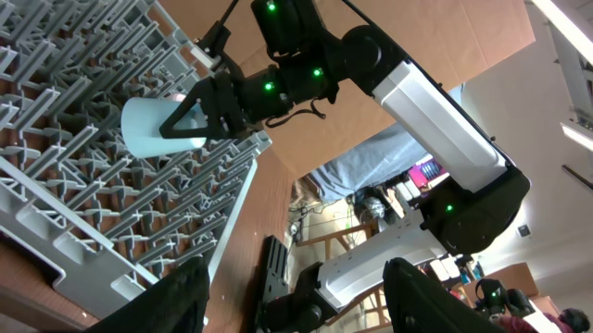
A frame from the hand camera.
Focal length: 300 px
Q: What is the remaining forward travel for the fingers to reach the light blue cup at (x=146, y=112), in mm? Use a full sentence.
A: Projected onto the approach axis, the distance from the fingertips to the light blue cup at (x=146, y=112) comes to 275 mm.
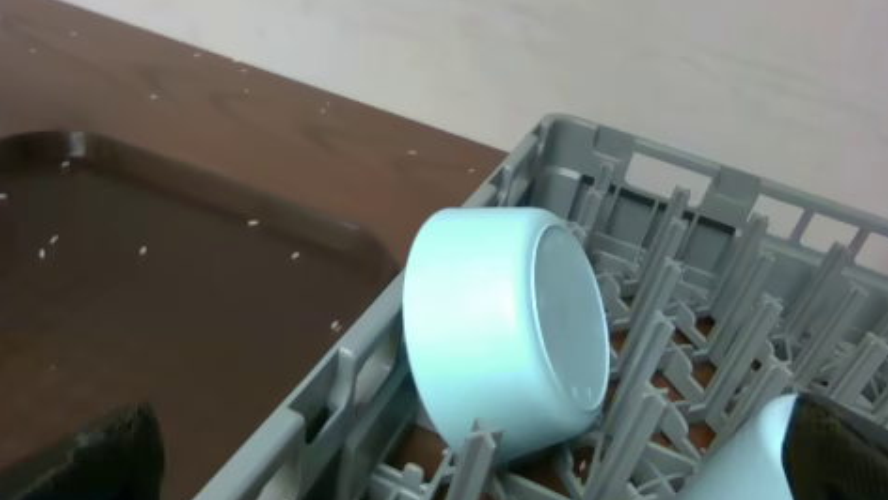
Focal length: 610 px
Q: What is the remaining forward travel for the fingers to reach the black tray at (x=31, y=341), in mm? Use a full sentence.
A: Projected onto the approach axis, the distance from the fingertips to the black tray at (x=31, y=341) comes to 173 mm.
